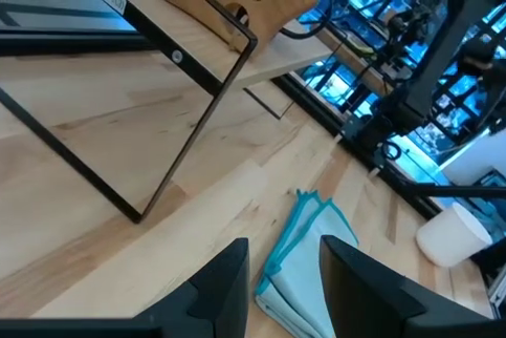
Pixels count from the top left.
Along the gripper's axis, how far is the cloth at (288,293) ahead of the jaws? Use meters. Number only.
0.162
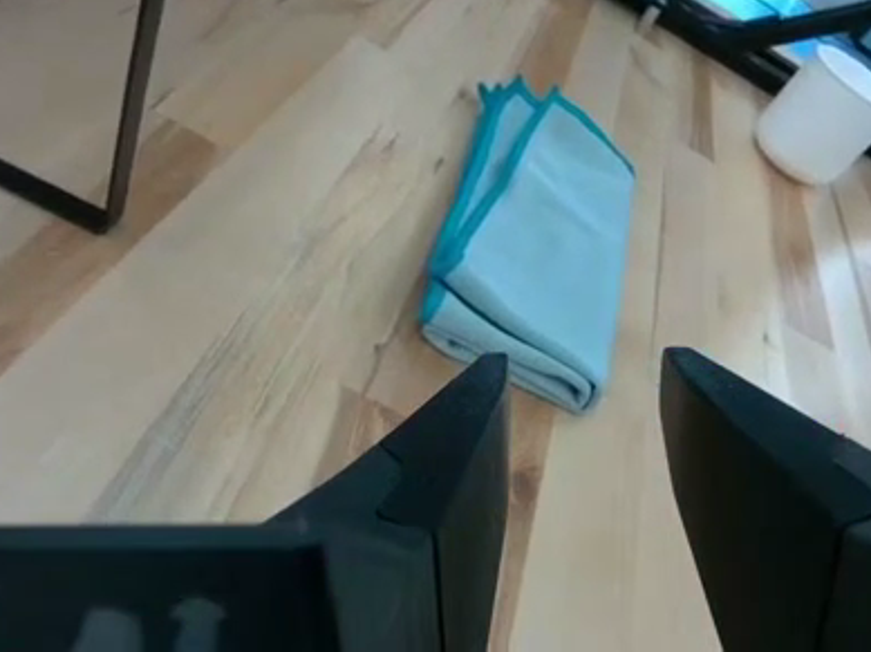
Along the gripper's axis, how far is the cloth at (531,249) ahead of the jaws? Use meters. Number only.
0.235
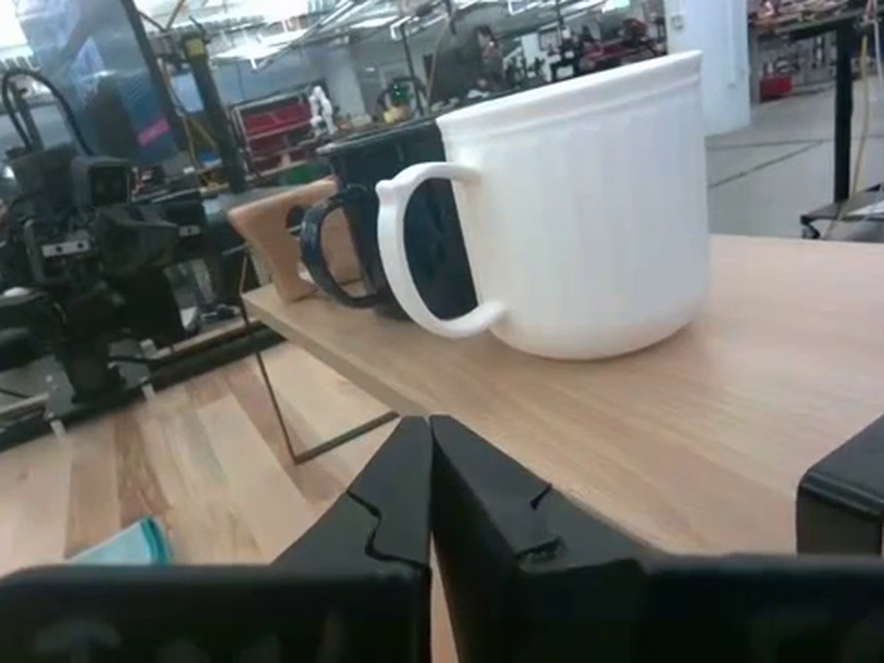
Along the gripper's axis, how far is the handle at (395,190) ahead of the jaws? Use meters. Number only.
0.090
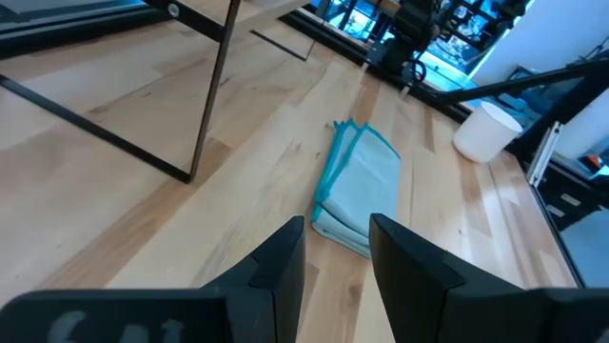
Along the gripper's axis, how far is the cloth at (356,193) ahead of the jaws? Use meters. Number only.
0.223
